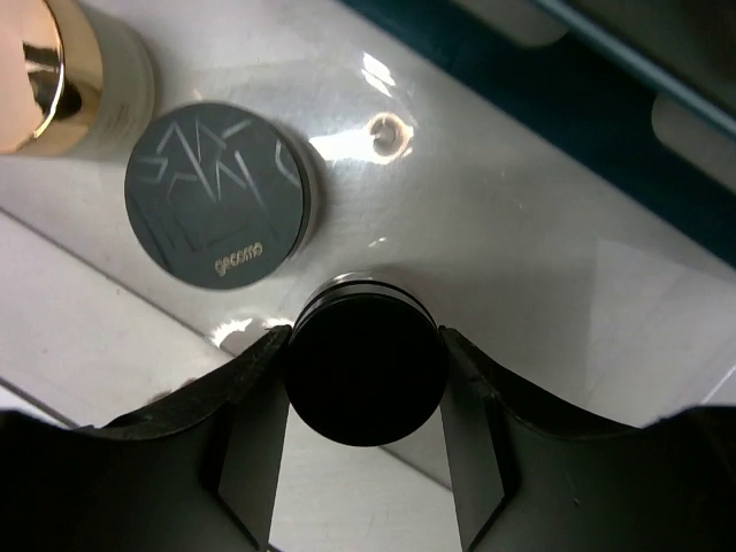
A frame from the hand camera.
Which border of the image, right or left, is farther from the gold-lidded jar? Right
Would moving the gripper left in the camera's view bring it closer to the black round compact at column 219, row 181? Yes
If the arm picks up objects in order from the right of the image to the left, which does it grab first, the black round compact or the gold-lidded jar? The black round compact
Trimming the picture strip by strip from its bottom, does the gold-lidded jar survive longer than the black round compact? Yes
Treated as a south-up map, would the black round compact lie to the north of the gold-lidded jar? Yes
